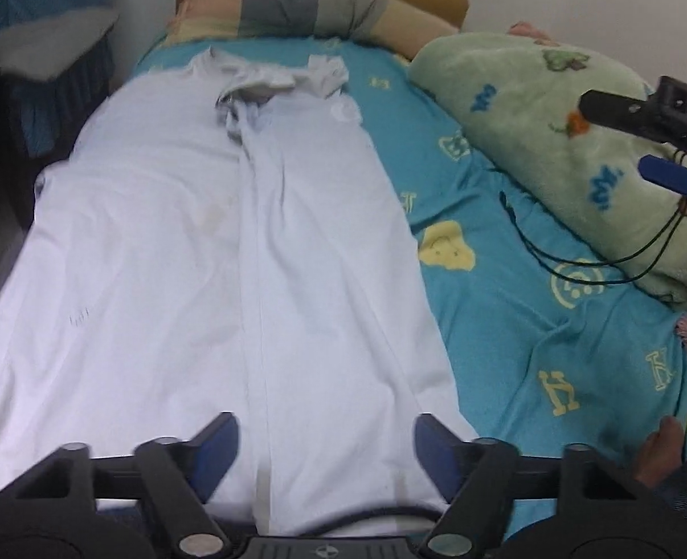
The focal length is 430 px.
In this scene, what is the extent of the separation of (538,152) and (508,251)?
17.6 cm

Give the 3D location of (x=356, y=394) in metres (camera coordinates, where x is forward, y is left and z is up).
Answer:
(0.279, -0.009, -0.077)

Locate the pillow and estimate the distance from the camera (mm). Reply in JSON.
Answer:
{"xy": [311, 8], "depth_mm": 771}

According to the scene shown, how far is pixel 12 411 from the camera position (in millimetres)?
227

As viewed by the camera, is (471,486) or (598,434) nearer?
(471,486)

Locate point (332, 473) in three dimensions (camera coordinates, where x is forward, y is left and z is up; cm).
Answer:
(24.0, 0.6, -11.7)

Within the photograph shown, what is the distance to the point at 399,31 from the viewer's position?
2.659ft

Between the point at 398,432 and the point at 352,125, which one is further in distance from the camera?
the point at 352,125

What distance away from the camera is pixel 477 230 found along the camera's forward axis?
1.493 ft

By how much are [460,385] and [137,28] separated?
4.524 ft

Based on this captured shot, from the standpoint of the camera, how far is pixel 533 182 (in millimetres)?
536

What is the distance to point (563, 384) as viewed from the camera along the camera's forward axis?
33.8cm

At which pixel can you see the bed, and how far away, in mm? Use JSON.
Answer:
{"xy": [512, 287], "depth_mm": 407}

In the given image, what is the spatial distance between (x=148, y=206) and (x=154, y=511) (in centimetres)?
37.1

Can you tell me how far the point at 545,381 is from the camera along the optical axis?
1.095ft

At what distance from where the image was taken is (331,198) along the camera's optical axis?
0.41 metres

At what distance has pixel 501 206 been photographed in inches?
21.01

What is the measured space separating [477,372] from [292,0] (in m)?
0.82

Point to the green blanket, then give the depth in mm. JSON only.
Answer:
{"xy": [552, 122], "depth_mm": 507}

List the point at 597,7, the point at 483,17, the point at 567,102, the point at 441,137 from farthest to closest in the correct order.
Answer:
the point at 483,17 > the point at 597,7 > the point at 441,137 > the point at 567,102
